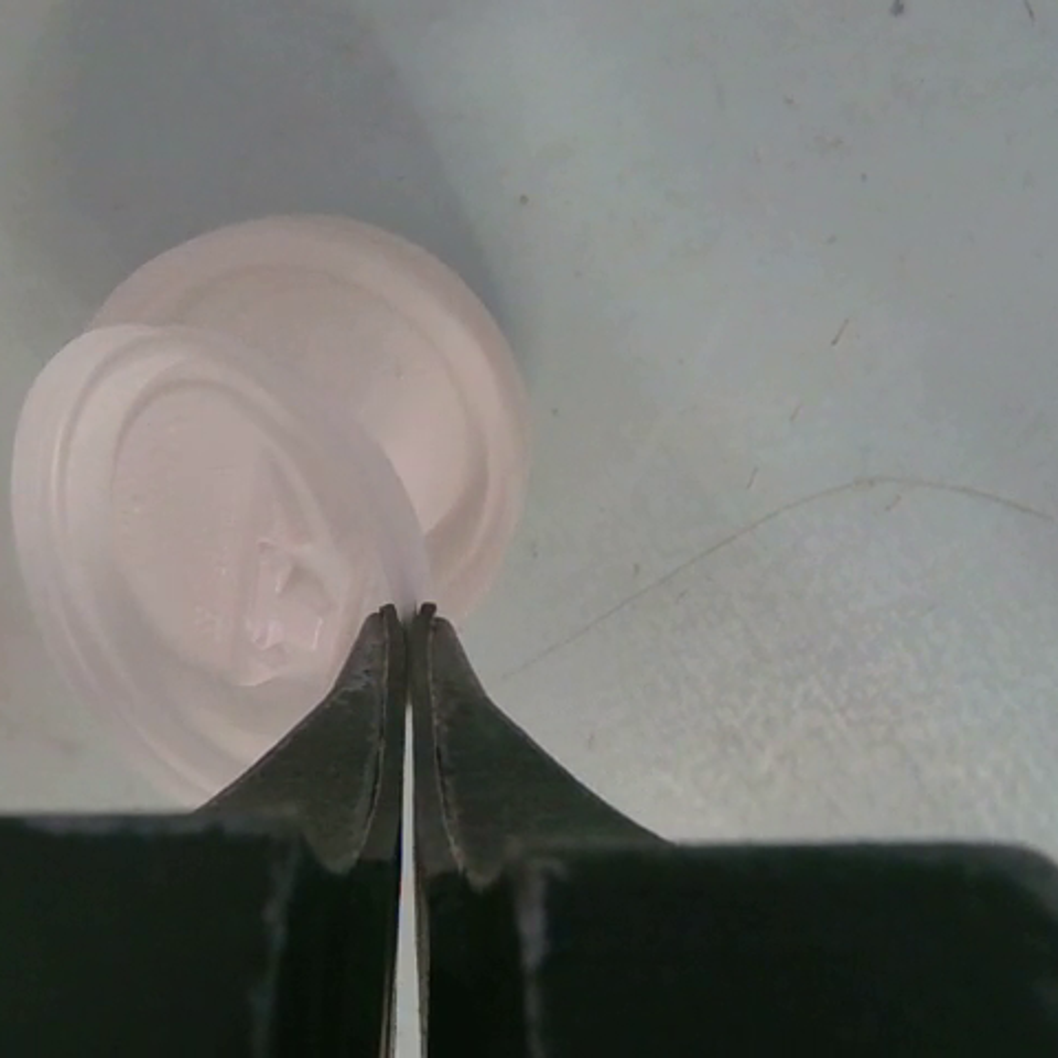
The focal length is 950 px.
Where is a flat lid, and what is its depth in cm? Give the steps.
Pixel: (415, 364)
Opposite edges: (198, 236), (521, 505)
Size in pixels = √((521 - 198)² + (505 - 236)²) = 420 px
Actual size ≈ 8.9 cm
Depth = focal length × actual size / size in pixels = 950 × 8.9 / 420 = 20.1 cm
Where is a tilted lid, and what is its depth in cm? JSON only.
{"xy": [184, 530], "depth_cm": 17.3}
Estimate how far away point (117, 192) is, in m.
0.213
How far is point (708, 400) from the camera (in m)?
0.199
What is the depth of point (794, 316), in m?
0.186
